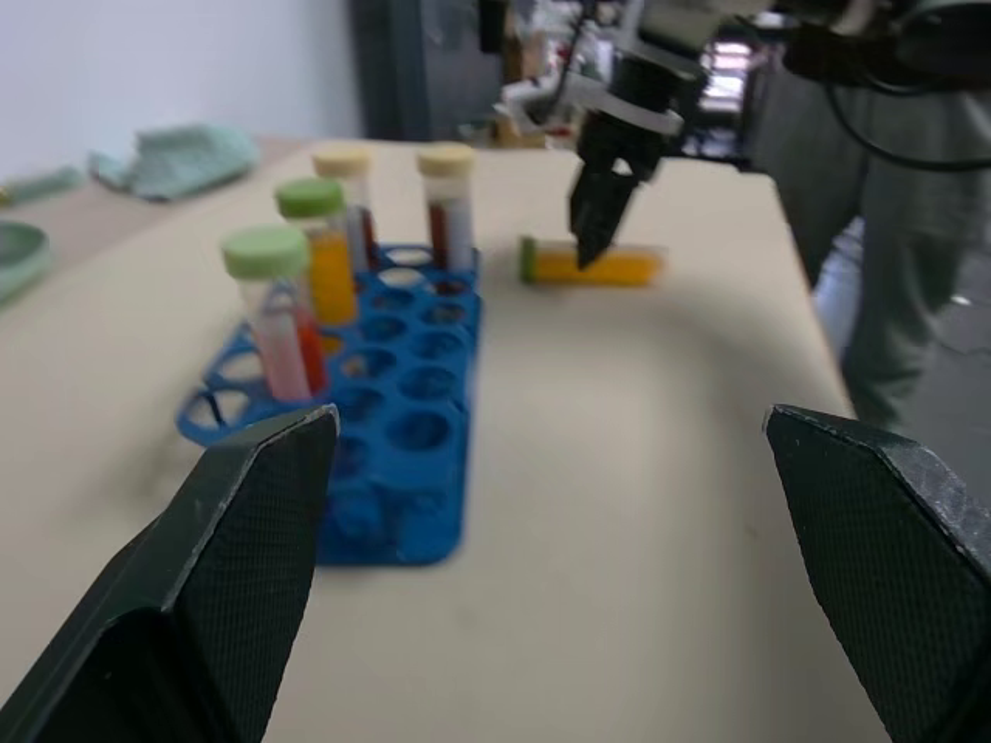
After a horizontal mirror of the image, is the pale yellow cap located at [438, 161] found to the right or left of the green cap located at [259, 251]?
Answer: left
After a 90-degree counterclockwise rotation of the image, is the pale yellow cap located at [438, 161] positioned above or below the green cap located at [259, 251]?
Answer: above
